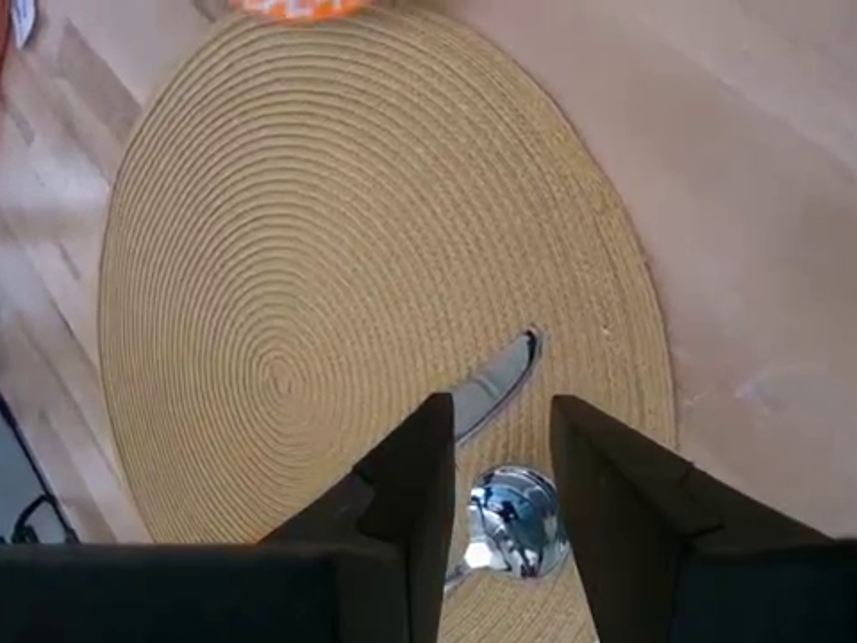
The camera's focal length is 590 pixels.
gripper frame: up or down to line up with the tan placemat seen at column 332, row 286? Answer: down
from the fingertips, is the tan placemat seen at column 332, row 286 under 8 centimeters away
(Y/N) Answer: N
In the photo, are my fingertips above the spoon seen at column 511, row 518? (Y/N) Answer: Y
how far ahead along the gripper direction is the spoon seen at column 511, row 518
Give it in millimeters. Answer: 73
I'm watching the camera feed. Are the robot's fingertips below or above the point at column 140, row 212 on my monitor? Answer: below
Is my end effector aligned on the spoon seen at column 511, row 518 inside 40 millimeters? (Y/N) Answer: N
